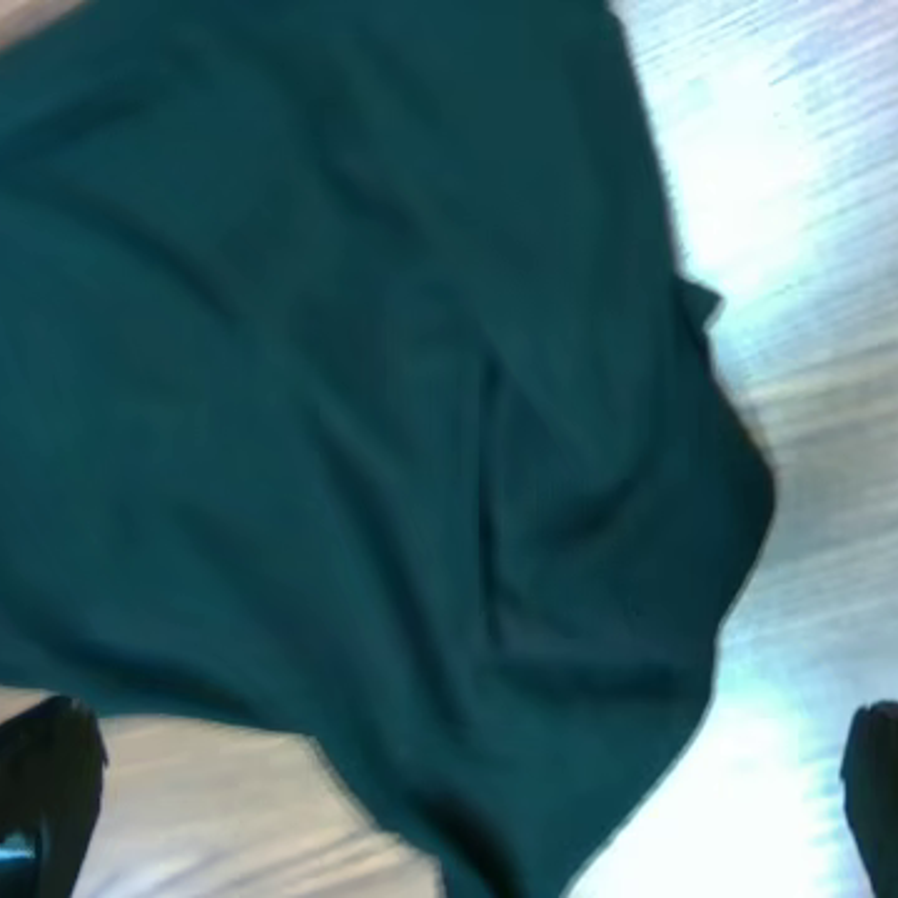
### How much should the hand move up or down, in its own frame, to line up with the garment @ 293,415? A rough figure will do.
Down: 82 mm.

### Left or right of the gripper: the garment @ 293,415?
Left.

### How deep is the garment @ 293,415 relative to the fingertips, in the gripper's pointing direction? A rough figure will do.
Around 298 mm.

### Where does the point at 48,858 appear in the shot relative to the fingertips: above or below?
Below.

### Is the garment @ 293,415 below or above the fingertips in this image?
Above.

